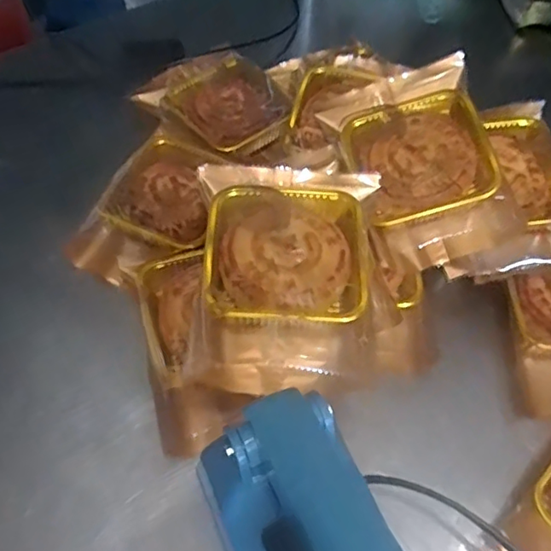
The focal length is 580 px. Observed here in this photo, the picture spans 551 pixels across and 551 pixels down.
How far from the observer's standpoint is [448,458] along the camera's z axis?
373mm

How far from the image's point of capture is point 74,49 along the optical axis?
518 mm

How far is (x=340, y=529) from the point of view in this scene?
250 millimetres

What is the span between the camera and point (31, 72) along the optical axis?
1.685 feet

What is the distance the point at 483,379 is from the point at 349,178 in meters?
0.16

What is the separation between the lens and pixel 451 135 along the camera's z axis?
1.242 ft

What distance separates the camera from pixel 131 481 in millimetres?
332

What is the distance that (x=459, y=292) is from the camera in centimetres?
43.5

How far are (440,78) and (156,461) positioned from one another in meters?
0.32

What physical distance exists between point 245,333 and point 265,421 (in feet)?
0.28

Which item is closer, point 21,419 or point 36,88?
point 21,419

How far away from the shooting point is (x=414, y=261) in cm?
38.0

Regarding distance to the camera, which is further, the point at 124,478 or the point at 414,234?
the point at 414,234

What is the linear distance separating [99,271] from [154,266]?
52 millimetres

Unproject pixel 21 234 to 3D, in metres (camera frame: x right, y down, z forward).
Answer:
(-0.197, -0.032, 0.450)

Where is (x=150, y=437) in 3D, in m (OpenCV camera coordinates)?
(-0.075, 0.097, 0.347)

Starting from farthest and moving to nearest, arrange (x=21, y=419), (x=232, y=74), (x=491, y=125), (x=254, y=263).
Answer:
(x=232, y=74), (x=491, y=125), (x=21, y=419), (x=254, y=263)

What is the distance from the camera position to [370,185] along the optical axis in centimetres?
35.7

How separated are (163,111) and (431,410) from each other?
30.8 cm

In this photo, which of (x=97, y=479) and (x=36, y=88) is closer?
(x=97, y=479)

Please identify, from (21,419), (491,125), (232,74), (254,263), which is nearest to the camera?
(254,263)

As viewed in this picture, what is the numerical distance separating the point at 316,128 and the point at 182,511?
0.28m

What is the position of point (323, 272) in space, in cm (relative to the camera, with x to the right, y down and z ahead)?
(2.6, -0.2, 31.4)
